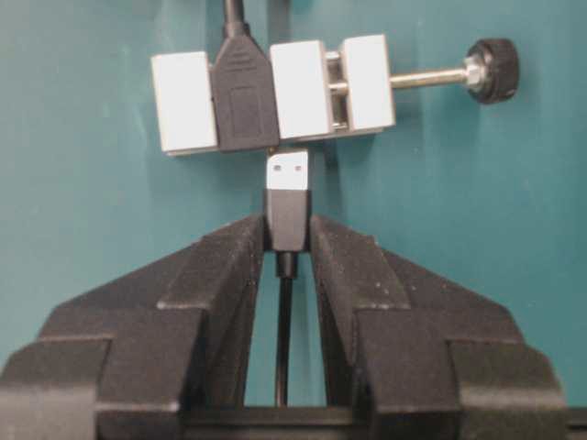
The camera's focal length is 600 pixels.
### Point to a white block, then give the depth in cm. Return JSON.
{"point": [303, 87], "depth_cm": 17}

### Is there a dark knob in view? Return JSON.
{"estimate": true}

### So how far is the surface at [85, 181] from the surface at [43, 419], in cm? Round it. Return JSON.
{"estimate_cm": 12}

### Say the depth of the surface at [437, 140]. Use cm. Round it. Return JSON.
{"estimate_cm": 19}

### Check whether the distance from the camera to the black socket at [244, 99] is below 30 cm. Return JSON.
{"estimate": true}

